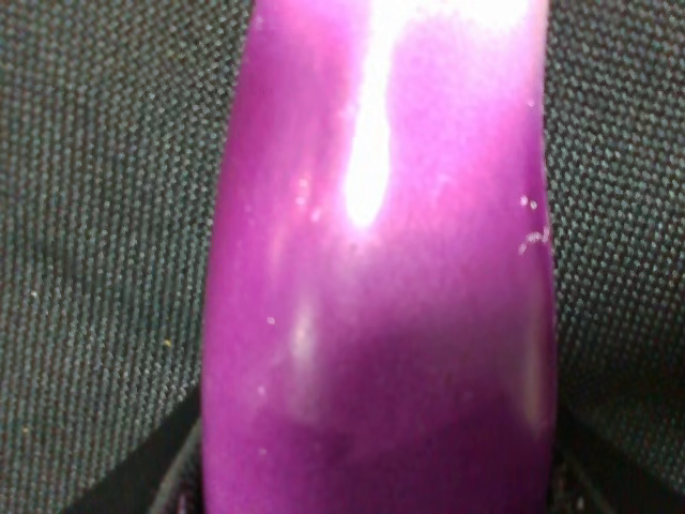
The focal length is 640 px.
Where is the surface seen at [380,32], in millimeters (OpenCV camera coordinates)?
(4, -24, 67)

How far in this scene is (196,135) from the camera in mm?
108

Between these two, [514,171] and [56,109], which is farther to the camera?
[56,109]

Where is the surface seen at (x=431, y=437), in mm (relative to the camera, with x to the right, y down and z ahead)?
(10, 19, 69)

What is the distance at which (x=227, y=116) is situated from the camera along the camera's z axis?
0.353ft

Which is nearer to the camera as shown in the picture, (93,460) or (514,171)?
(514,171)

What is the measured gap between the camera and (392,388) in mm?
68

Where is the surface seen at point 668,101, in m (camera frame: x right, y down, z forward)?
(0.052, -0.025, 0.103)

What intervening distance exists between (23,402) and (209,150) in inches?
2.36

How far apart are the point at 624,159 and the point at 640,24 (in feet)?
0.068

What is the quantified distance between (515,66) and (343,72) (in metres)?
0.019

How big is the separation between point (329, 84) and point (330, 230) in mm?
15

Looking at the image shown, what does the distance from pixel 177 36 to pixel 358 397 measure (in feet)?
0.225

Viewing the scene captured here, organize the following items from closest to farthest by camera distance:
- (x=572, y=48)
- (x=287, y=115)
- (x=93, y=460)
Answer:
(x=287, y=115) < (x=572, y=48) < (x=93, y=460)

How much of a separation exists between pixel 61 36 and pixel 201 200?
0.112ft

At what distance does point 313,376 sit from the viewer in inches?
2.66

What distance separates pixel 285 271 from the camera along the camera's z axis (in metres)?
0.068

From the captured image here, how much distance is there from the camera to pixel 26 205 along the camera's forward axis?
11.3cm

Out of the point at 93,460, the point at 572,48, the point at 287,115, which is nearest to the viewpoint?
the point at 287,115

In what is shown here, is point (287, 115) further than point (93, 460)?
No

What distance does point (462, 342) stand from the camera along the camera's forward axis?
2.69 inches

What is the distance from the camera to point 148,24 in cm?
10.5

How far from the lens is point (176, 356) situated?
0.388 feet
